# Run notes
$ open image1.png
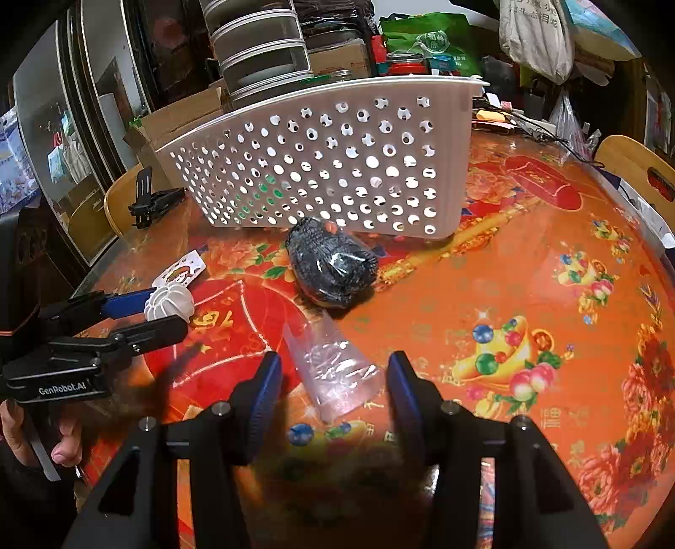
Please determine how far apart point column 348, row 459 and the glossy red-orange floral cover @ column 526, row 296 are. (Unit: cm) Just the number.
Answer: 15.2
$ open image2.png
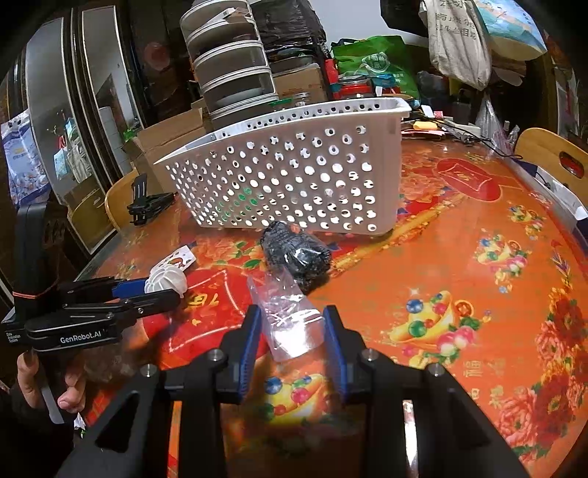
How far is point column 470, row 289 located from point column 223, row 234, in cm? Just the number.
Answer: 29.6
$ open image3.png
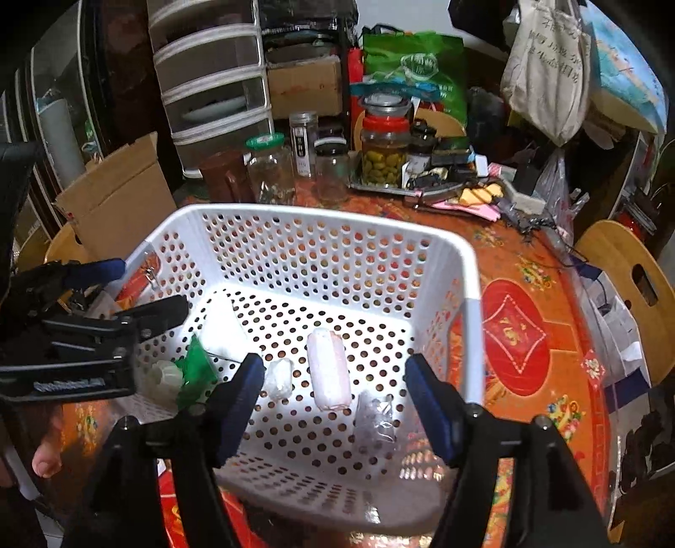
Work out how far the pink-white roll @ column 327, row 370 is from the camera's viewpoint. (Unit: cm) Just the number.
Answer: 22.0
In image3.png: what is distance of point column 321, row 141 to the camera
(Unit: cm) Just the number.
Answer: 46.6
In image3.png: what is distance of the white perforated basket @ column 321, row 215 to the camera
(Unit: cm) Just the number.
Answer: 22.3
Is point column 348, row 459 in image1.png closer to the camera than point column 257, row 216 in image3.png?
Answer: Yes.
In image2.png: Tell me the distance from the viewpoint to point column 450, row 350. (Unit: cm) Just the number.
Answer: 11.4
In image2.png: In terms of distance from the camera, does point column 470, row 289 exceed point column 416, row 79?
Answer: No.
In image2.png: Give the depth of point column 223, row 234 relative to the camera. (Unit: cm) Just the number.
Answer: 30.3
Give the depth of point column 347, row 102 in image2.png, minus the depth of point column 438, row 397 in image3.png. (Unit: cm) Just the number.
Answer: 19.5
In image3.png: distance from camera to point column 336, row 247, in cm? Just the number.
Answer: 24.5
